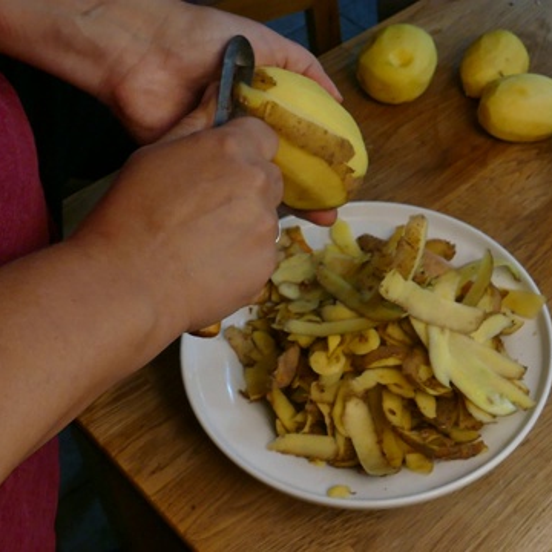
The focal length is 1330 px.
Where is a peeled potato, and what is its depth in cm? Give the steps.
Location: (308, 138)
Opposite edges: (266, 68), (345, 201)
Size in pixels = sqrt((345 - 266)^2 + (201 - 68)^2) = 155 px
True size ≈ 9.6 cm
Distance from the camera = focal length * true size / size in pixels = 1330 * 9.6 / 155 = 82.4 cm
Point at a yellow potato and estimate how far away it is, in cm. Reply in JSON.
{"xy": [523, 108], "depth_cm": 104.4}
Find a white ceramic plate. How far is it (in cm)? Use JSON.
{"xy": [368, 491], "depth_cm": 82.5}
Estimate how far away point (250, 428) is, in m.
0.849
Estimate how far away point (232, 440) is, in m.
0.837
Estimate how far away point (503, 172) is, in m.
1.054
